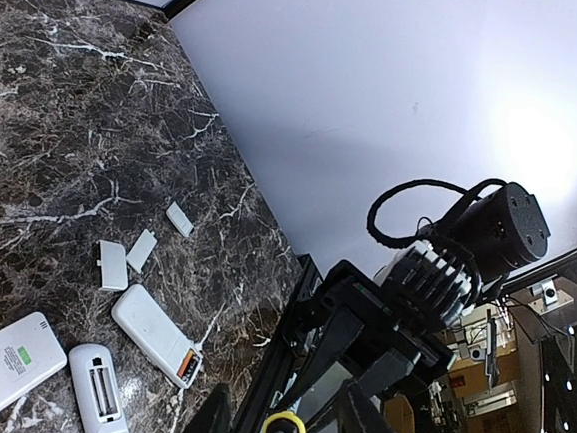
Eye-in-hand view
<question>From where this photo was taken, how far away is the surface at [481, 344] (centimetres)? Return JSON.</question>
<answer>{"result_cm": 82.6}</answer>
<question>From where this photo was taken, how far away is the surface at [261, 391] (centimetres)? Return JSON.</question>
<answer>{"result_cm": 49.1}</answer>
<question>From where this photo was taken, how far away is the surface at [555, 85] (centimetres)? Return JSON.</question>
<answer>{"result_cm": 57.9}</answer>
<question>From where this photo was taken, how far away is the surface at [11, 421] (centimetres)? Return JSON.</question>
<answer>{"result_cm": 17.9}</answer>
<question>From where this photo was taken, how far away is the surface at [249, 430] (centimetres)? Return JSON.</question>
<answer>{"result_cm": 42.8}</answer>
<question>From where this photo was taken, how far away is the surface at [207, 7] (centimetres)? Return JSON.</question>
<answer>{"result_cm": 72.5}</answer>
